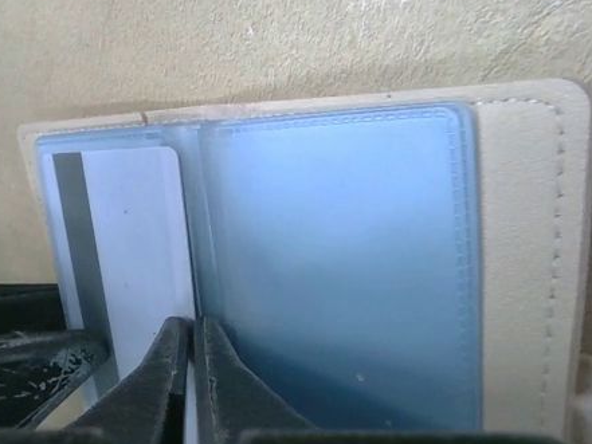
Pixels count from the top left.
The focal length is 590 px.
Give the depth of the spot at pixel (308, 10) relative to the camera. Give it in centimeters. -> ~12 centimeters
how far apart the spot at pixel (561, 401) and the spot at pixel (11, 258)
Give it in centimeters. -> ~19 centimeters
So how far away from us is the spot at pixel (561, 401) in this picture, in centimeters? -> ~10 centimeters
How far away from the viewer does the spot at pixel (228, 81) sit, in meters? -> ~0.13 meters
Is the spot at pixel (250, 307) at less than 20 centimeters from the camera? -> yes
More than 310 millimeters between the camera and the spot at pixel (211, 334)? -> no
